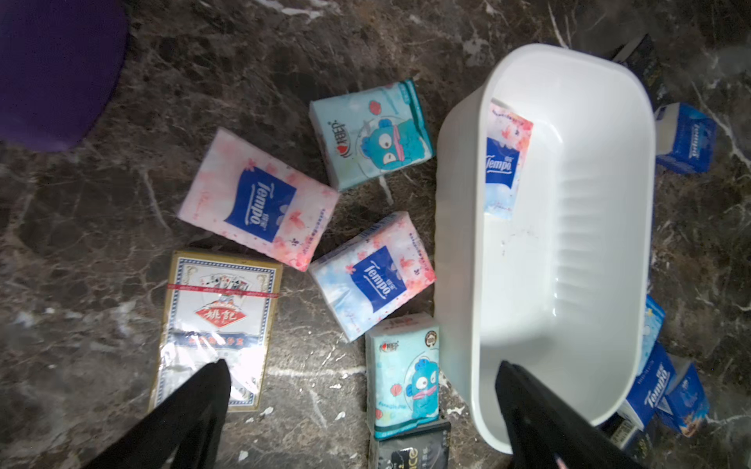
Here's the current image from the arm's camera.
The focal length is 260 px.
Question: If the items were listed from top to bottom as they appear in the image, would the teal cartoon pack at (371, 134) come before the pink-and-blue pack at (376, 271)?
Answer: yes

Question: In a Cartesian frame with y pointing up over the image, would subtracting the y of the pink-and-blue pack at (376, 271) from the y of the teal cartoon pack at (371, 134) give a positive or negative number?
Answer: positive

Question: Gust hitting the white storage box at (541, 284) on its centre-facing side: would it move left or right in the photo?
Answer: right

